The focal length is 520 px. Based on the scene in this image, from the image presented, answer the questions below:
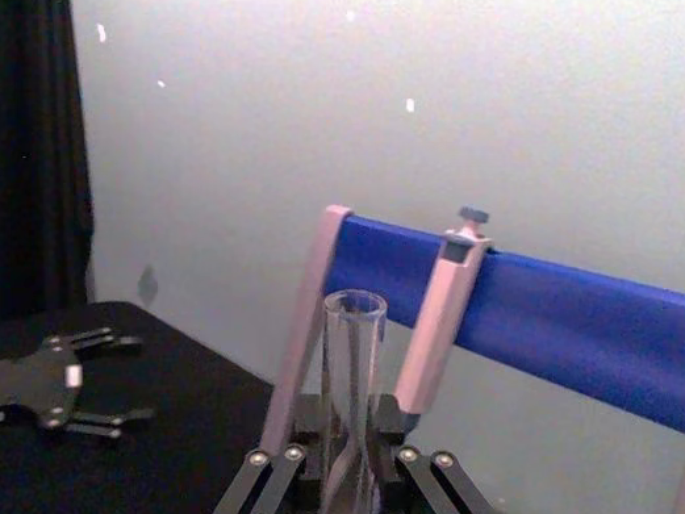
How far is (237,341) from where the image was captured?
0.725 m

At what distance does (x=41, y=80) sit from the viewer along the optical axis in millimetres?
866

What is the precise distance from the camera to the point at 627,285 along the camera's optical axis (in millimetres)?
292

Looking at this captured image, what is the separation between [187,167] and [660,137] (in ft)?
1.921

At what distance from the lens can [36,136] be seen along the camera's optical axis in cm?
89.0

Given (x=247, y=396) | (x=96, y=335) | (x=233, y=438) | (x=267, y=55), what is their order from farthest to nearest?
(x=247, y=396)
(x=267, y=55)
(x=233, y=438)
(x=96, y=335)

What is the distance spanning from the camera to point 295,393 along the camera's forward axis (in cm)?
42.6

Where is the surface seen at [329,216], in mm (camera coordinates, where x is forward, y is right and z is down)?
(426, -11, -34)

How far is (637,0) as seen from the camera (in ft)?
1.175

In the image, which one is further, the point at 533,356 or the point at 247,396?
the point at 247,396

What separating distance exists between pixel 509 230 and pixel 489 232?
0.018 meters

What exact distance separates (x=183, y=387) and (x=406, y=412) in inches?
15.96

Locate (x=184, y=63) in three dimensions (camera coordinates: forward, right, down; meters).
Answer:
(0.705, -0.220, -0.269)

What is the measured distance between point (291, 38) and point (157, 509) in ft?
1.611

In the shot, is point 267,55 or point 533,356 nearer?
point 533,356

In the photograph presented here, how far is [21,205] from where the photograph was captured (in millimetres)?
921

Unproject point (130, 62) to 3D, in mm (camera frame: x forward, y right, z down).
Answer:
(791, -333, -306)

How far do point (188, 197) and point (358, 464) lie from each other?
66.5 cm

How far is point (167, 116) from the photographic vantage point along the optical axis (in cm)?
75.1

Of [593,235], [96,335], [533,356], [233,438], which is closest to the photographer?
[533,356]

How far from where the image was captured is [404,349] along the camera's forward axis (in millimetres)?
535

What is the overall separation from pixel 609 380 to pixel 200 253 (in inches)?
23.10

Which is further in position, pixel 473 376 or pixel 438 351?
pixel 473 376
